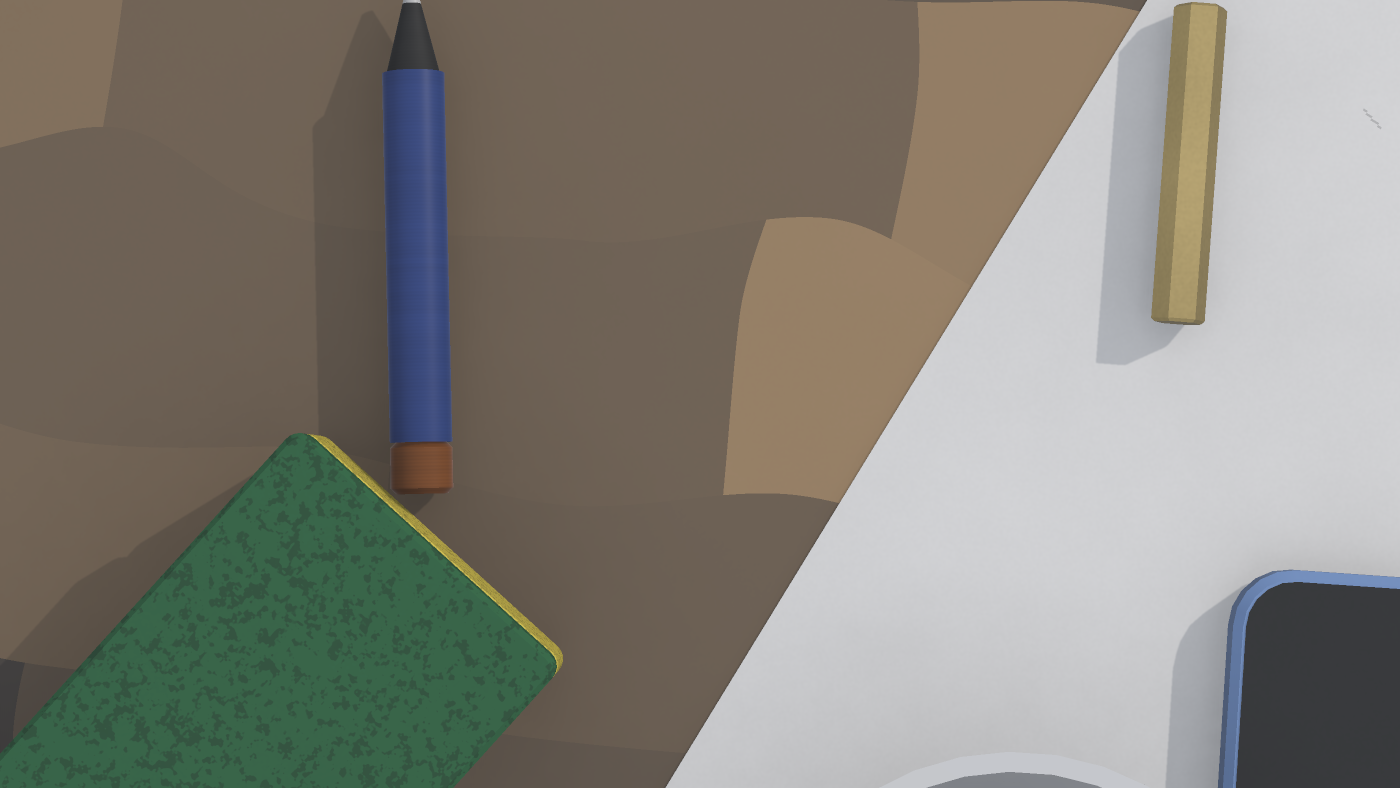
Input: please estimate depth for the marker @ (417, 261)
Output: 50.5 centimetres.
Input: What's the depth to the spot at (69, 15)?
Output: 51.8 centimetres.
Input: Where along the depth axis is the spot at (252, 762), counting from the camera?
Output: 48.5 centimetres.
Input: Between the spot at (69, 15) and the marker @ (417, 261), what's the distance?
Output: 8.0 centimetres.
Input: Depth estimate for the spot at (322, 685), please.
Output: 48.6 centimetres.
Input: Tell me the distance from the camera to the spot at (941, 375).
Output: 51.4 centimetres.
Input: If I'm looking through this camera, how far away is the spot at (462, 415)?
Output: 51.5 centimetres.
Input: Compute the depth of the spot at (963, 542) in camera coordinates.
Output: 51.3 centimetres.
